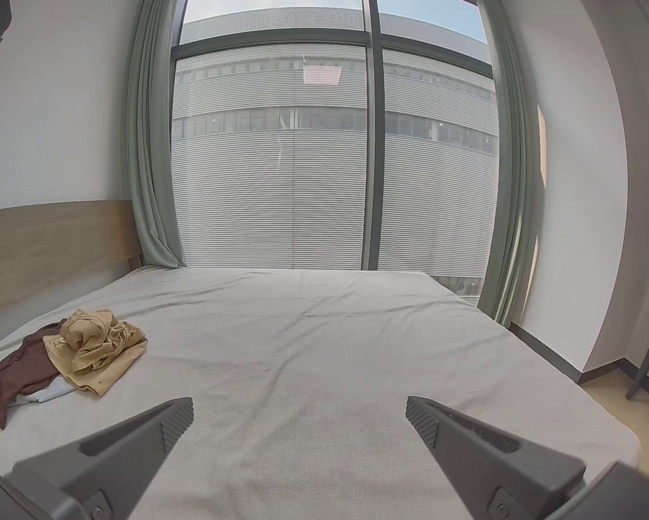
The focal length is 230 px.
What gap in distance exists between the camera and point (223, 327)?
26.58 inches

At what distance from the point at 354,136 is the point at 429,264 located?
1.023 meters

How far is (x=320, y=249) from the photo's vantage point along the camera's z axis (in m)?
1.613

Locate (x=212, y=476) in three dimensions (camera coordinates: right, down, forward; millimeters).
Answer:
(-159, 318, 225)

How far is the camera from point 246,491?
0.213 metres

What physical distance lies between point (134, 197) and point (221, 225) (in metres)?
0.624

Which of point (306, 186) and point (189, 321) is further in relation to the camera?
point (306, 186)

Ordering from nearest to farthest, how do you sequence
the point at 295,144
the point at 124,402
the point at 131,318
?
the point at 124,402, the point at 131,318, the point at 295,144

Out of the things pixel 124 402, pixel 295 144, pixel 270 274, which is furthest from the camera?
pixel 295 144

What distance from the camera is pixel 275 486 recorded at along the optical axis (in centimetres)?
22.9

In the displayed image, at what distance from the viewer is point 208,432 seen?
304 millimetres

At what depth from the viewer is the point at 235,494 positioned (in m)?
0.206

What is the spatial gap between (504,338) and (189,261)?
1.858m

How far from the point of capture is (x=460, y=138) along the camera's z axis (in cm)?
143.9

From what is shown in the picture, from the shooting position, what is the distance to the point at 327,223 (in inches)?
62.54

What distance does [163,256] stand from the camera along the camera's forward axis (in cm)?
130.7

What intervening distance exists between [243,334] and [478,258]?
1727mm

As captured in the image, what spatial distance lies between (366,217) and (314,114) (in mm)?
786

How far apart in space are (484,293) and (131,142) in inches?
104.85

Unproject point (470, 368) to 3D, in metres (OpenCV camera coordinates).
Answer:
(0.394, 0.274, 0.518)

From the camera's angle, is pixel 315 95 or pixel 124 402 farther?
pixel 315 95

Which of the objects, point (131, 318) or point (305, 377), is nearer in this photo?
point (305, 377)

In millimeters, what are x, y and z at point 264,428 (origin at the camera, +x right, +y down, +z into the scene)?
(-100, 295, 332)
